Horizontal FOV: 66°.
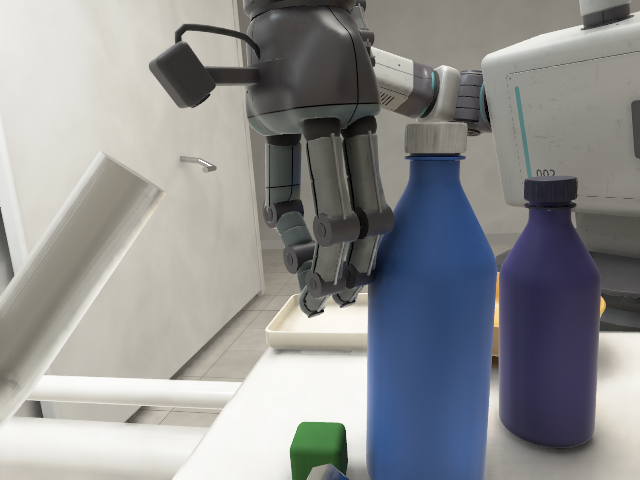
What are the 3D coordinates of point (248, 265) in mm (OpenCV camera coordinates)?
(-472, 168, 3233)

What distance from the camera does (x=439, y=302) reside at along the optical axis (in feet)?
0.839

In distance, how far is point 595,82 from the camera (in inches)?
27.18

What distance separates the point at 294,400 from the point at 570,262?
24.5cm

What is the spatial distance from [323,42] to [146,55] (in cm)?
213.6

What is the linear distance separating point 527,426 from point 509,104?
62.1 cm

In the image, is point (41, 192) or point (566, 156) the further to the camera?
point (41, 192)

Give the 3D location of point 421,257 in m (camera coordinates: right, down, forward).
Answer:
(0.053, 0.009, 0.257)

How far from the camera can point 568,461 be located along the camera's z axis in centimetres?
32.0

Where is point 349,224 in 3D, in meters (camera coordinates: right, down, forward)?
(0.015, -0.008, 0.243)

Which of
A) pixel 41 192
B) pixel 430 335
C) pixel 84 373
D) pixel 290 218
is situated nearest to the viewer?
pixel 430 335

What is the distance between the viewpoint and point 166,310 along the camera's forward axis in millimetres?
2205

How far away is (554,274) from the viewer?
310mm

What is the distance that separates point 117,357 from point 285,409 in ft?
5.408

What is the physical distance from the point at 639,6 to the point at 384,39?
2.235 m

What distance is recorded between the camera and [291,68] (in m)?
0.236

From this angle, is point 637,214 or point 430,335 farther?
point 637,214

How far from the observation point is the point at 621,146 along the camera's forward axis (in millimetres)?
698

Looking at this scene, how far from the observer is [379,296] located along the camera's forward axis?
0.902 feet

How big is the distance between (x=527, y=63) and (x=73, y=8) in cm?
156.3

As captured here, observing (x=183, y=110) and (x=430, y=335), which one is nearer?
(x=430, y=335)

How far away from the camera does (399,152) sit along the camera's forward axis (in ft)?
16.358

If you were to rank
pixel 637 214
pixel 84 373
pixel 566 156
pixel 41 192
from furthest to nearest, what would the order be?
pixel 84 373
pixel 41 192
pixel 566 156
pixel 637 214
